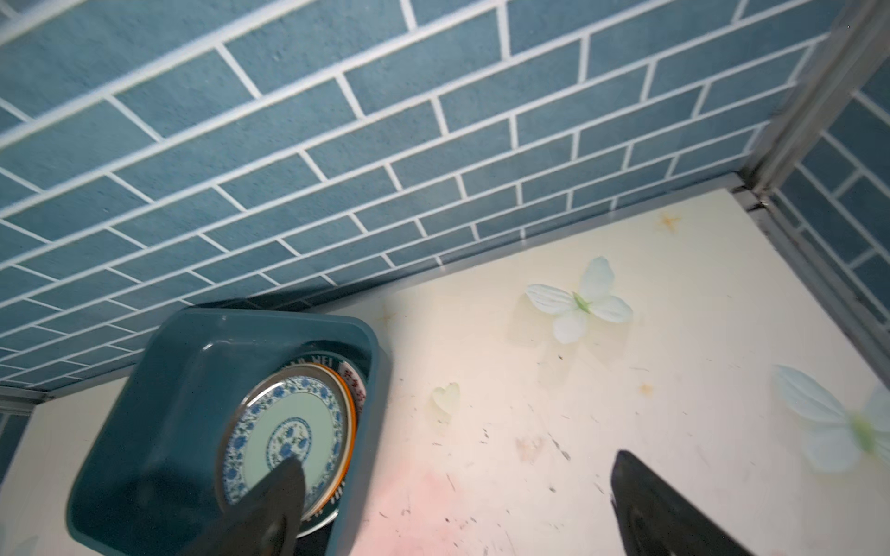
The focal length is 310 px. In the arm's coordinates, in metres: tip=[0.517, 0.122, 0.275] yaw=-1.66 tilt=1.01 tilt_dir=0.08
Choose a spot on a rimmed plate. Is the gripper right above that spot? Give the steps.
Rimmed plate: at (295, 415)
Going straight down, the gripper lands at: (517, 476)
Gap right in the picture ≈ -0.243 m
Gap up in the picture ≈ 0.055 m
Picture right, in the arm's axes = (cos(yaw), sin(yaw)) = (cos(-1.66), sin(-1.66)) = (-0.089, -0.996)
Picture up, in the arm's axes = (-sin(yaw), cos(yaw)) = (0.996, -0.089)
Move = gap right × picture right + gap up × picture up = -0.243 × (-0.089, -0.996) + 0.055 × (0.996, -0.089) = (0.076, 0.237) m
Target = tip + move = (0.517, 0.122) + (0.076, 0.237) = (0.593, 0.359) m
Distance to move = √(0.076² + 0.237²) = 0.249 m
Lined up (within 0.02 m)? 0.249 ≥ 0.02, so no
